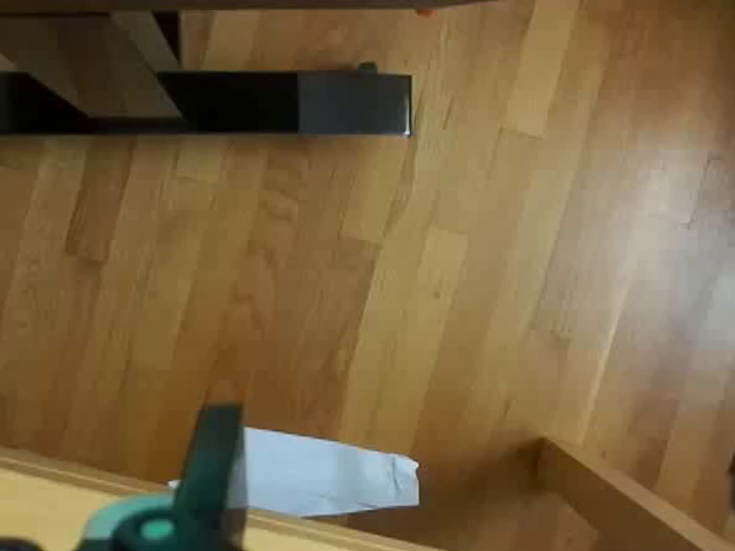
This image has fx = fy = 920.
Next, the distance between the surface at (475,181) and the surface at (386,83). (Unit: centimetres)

I'd say 17.5 cm.

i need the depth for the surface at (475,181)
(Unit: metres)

1.225 m.

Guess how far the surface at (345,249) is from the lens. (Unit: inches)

Approximately 47.8 in.

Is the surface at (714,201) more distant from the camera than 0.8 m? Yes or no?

yes

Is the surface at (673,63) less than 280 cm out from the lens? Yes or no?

yes

